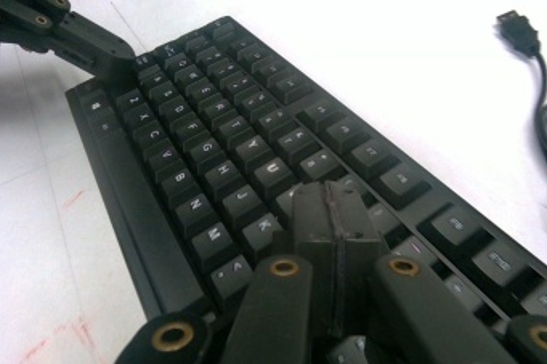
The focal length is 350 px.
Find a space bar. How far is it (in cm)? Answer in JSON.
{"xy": [177, 289], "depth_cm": 13.1}
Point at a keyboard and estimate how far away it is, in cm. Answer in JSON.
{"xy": [225, 130], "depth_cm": 17.7}
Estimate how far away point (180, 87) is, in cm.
21.2
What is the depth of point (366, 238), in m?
0.077
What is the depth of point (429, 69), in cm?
22.0
